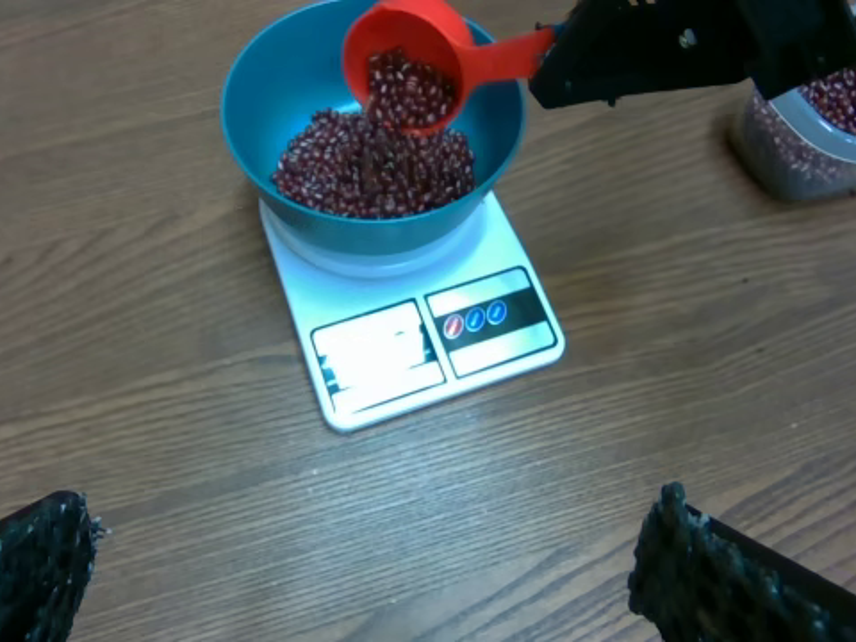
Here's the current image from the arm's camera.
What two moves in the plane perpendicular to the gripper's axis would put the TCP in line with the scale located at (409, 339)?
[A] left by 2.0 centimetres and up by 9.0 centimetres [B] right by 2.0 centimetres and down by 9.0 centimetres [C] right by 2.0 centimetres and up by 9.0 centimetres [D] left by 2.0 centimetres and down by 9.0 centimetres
B
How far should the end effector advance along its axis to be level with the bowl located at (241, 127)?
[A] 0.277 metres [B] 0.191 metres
A
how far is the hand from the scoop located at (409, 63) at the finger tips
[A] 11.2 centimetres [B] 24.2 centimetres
B
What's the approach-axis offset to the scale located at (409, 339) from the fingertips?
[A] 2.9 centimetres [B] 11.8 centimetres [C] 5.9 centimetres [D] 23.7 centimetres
D
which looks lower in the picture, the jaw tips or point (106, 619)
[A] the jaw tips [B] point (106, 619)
B
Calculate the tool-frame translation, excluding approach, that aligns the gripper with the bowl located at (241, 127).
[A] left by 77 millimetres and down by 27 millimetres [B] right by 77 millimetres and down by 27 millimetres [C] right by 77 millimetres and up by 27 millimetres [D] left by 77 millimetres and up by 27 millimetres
D
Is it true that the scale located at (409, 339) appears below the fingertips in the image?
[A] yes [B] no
B
